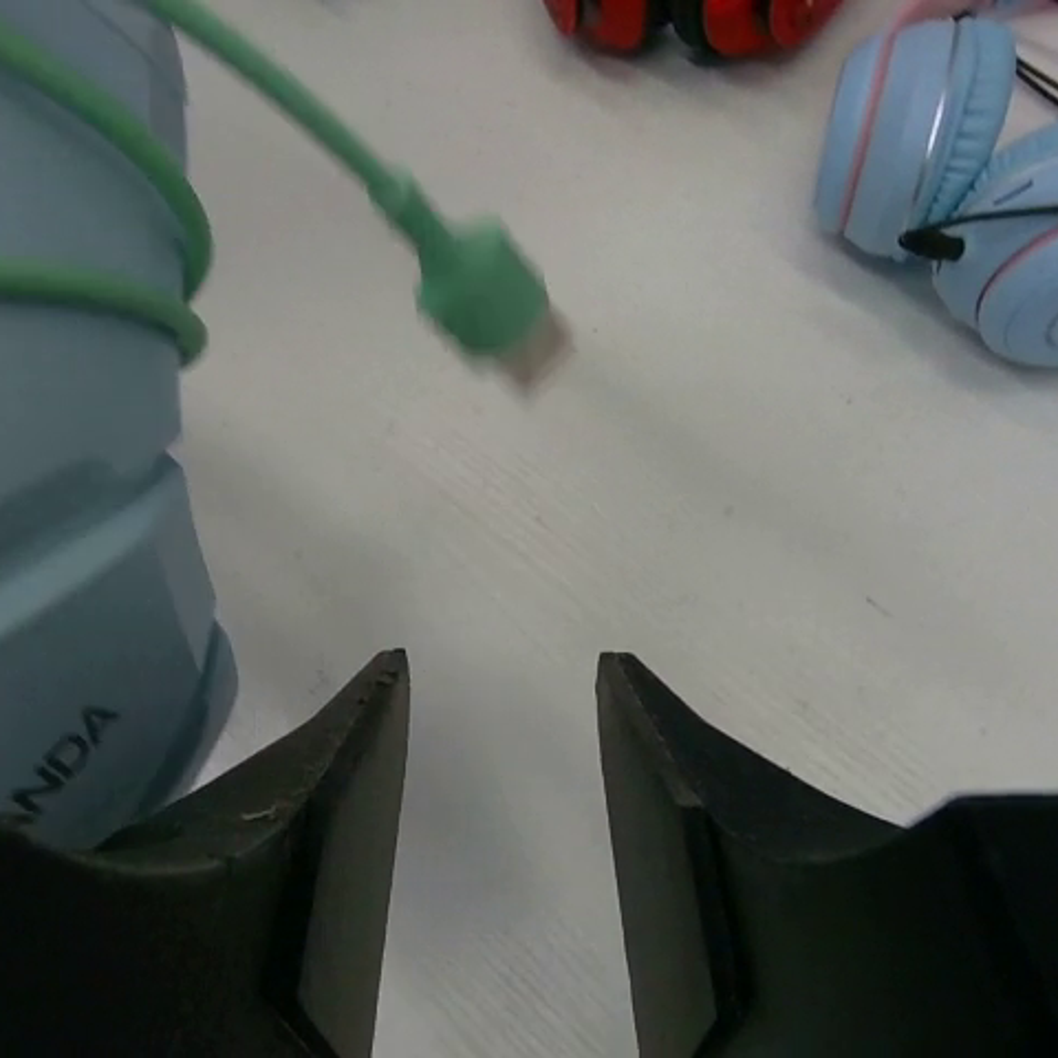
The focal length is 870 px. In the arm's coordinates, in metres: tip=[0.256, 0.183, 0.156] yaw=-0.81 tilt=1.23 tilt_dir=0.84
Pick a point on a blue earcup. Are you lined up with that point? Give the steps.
Blue earcup: pixel (920, 111)
Where the gripper would land if it went straight down: (603, 776)
Gap right in the picture ≈ 0.122 m
Gap up in the picture ≈ 0.198 m
Picture right, in the arm's axes = (cos(yaw), sin(yaw)) = (cos(-0.81), sin(-0.81)) = (0.689, -0.724)
Picture up, in the arm's axes = (-sin(yaw), cos(yaw)) = (0.724, 0.689)
Move = gap right · picture right + gap up · picture up = 0.122 · (0.689, -0.724) + 0.198 · (0.724, 0.689) = (0.227, 0.048) m
New position = tip + move = (0.256, 0.183) + (0.227, 0.048) = (0.483, 0.231) m
Distance to move = √(0.227² + 0.048²) = 0.232 m
Lined up (within 0.02 m)? 0.232 ≥ 0.02, so no
